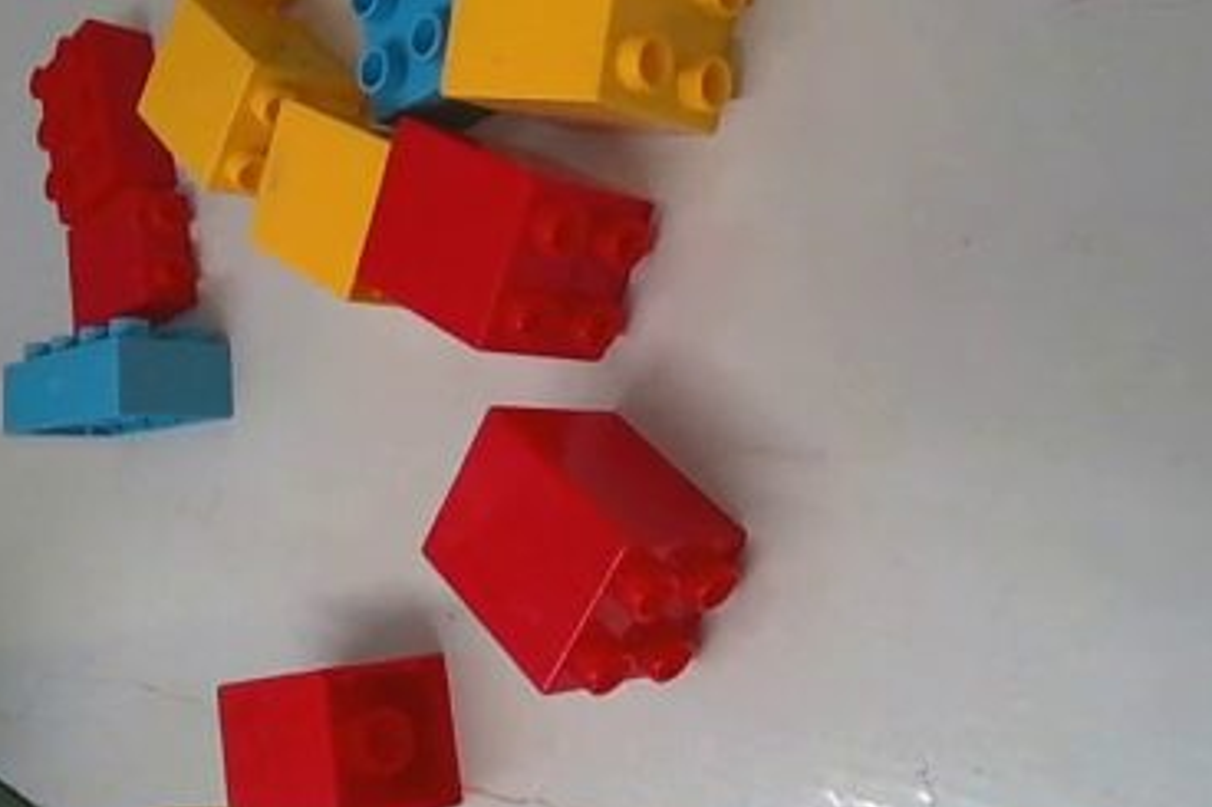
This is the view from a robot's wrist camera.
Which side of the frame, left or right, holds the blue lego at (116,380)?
Left.

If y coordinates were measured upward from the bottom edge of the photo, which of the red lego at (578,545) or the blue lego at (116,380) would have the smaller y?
The red lego.

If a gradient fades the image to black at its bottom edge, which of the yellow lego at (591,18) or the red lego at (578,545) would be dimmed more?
The red lego.

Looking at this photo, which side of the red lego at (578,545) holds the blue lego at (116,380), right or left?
Left.

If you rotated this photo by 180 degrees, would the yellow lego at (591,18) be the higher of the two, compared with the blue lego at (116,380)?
No.

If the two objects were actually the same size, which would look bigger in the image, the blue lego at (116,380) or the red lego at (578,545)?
The red lego.

